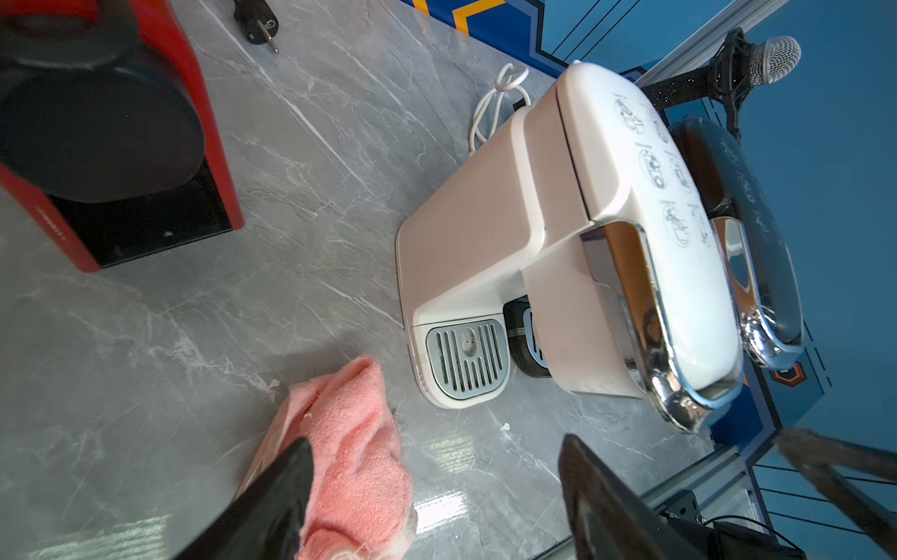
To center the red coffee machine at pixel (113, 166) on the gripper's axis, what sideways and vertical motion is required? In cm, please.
13.0 cm to the left; 6.8 cm up
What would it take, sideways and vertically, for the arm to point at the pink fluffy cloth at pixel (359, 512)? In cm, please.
5.5 cm to the left; 14.9 cm down
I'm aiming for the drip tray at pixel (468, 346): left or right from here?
Right
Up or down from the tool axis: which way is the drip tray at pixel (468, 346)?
Down
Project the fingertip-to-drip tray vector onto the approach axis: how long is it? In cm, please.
21.4 cm
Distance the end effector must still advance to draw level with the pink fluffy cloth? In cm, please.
6.3 cm
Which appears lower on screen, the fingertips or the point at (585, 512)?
The point at (585, 512)
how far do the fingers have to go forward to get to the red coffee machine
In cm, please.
6.8 cm
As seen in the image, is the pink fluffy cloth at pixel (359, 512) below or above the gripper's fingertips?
Below
